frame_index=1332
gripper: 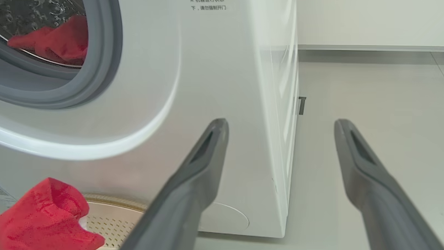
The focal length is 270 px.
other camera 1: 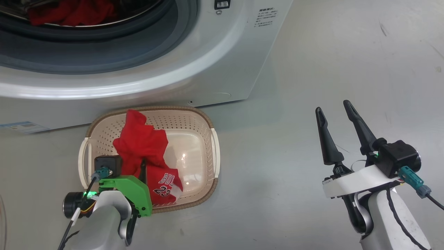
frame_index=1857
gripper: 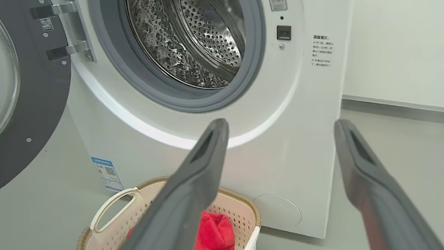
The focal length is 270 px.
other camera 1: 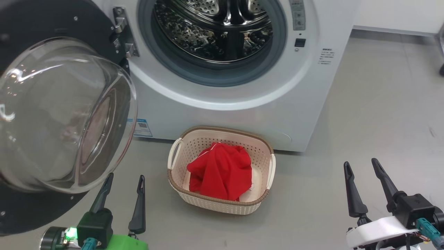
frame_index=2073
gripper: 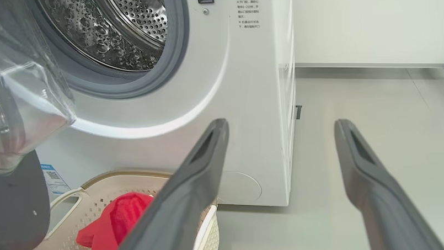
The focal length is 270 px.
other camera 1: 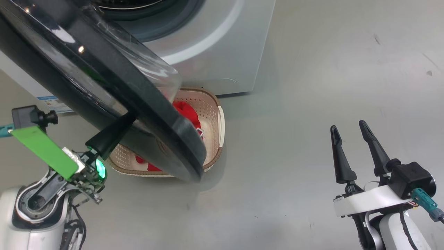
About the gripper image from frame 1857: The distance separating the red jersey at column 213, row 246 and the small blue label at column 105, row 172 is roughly 37cm.
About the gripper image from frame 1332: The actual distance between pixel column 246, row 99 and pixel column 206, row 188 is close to 20cm.
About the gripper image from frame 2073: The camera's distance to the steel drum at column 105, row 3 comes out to 82cm.
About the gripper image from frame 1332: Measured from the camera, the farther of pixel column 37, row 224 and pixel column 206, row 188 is pixel column 37, row 224.
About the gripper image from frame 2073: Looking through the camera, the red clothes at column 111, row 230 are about 48cm away.
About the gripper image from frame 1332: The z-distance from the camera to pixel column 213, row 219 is 47cm.
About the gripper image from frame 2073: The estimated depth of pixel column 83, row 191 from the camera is 58cm.
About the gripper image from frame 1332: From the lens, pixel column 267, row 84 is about 28cm away.
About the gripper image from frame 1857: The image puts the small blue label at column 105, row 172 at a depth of 75cm.
